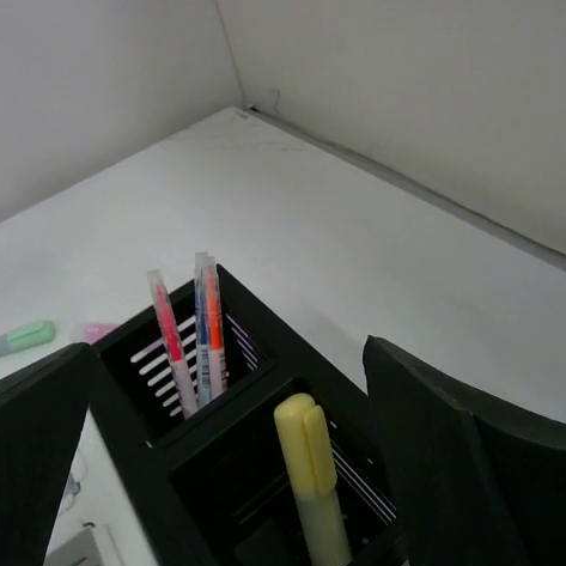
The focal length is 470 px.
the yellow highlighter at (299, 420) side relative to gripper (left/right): right
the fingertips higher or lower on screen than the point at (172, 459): higher
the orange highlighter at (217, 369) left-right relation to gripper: left
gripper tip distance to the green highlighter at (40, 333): 38.4 cm
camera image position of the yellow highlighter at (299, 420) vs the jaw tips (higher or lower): lower
